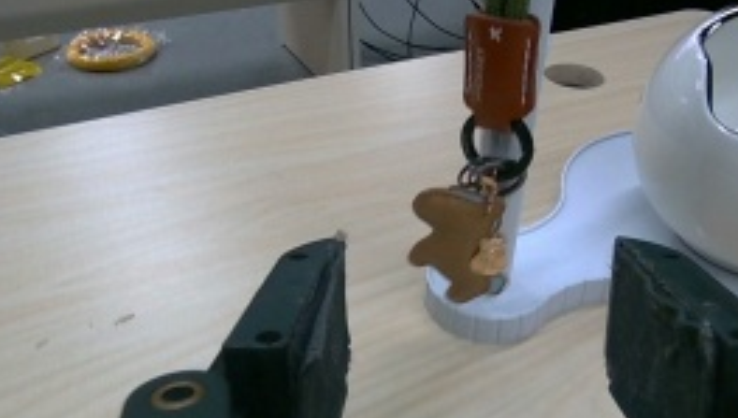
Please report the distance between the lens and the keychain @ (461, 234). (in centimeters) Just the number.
23.9
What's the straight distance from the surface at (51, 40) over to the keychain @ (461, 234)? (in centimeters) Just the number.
233.6
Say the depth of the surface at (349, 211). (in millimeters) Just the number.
346
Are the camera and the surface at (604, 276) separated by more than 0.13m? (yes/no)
Yes.
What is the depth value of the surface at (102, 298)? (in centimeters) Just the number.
29.4
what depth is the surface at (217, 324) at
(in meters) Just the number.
0.277
